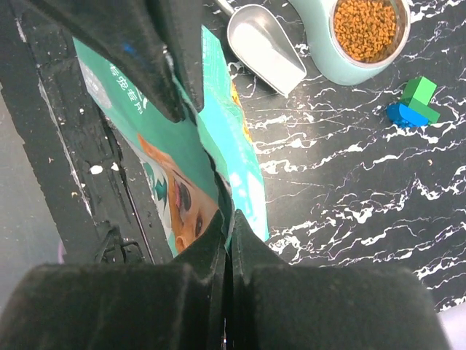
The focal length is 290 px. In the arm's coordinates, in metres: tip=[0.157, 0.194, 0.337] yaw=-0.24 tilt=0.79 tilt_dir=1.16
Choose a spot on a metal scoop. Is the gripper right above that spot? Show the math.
Metal scoop: pixel (265, 48)
Spot straight below the gripper: (197, 173)
Error right in the image ~ 0.103 m
Error up in the image ~ 0.196 m
Image right, in the arm's axes = (cos(yaw), sin(yaw)) = (cos(-0.24), sin(-0.24)) = (0.971, -0.238)
Image up, in the arm's axes = (-sin(yaw), cos(yaw)) = (0.238, 0.971)
Move = error right * image right + error up * image up = 0.103 * (0.971, -0.238) + 0.196 * (0.238, 0.971) = (0.147, 0.166) m
New position = tip + move = (0.157, 0.194) + (0.147, 0.166) = (0.304, 0.360) m
Distance to move = sqrt(0.147**2 + 0.166**2) = 0.222 m
Lined up (within 0.02 m)? 0.222 >= 0.02, so no
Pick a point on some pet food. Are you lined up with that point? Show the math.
Pet food: pixel (363, 25)
Spot straight below the gripper: (197, 173)
Error right in the image ~ 0.256 m
Error up in the image ~ 0.234 m
Image right, in the arm's axes = (cos(yaw), sin(yaw)) = (cos(-0.24), sin(-0.24)) = (0.971, -0.238)
Image up, in the arm's axes = (-sin(yaw), cos(yaw)) = (0.238, 0.971)
Move = error right * image right + error up * image up = 0.256 * (0.971, -0.238) + 0.234 * (0.238, 0.971) = (0.304, 0.166) m
New position = tip + move = (0.157, 0.194) + (0.304, 0.166) = (0.461, 0.360) m
Distance to move = sqrt(0.304**2 + 0.166**2) = 0.346 m
Lined up (within 0.02 m)? 0.346 >= 0.02, so no
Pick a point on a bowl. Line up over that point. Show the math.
Bowl: pixel (320, 58)
Spot straight below the gripper: (197, 173)
Error right in the image ~ 0.195 m
Error up in the image ~ 0.186 m
Image right, in the arm's axes = (cos(yaw), sin(yaw)) = (cos(-0.24), sin(-0.24)) = (0.971, -0.238)
Image up, in the arm's axes = (-sin(yaw), cos(yaw)) = (0.238, 0.971)
Move = error right * image right + error up * image up = 0.195 * (0.971, -0.238) + 0.186 * (0.238, 0.971) = (0.234, 0.134) m
New position = tip + move = (0.157, 0.194) + (0.234, 0.134) = (0.391, 0.328) m
Distance to move = sqrt(0.234**2 + 0.134**2) = 0.270 m
Already lined up (within 0.02 m)? 0.270 >= 0.02, so no
